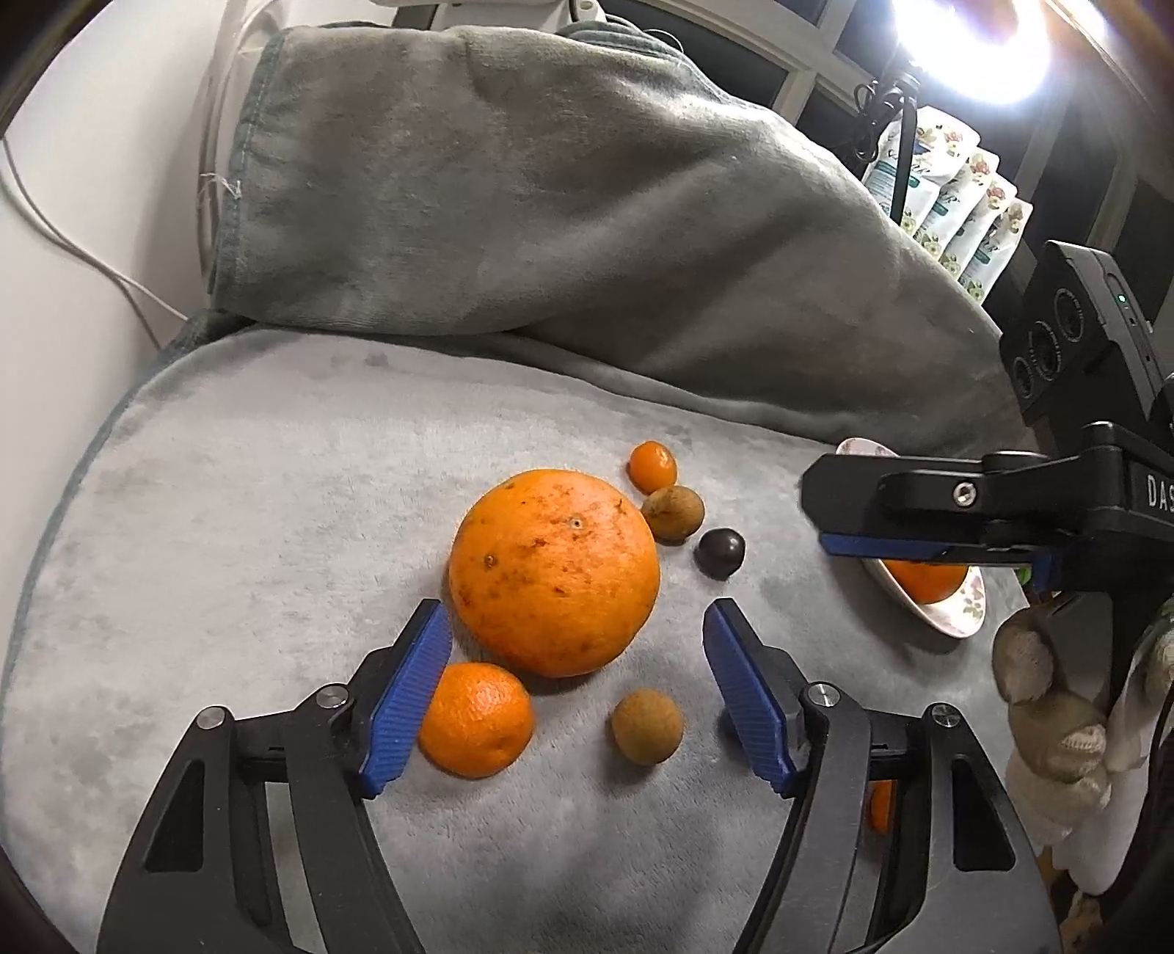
Prompt: Which would less easily pass through a narrow gap, the big orange @ 552,564 or the dark fruit @ 719,555?
Response: The big orange.

Prompt: If the dark fruit @ 719,555 were used as a stand-in for the size of the big orange @ 552,564, would that underestimate or overestimate the size of the big orange @ 552,564?
Response: Underestimate.

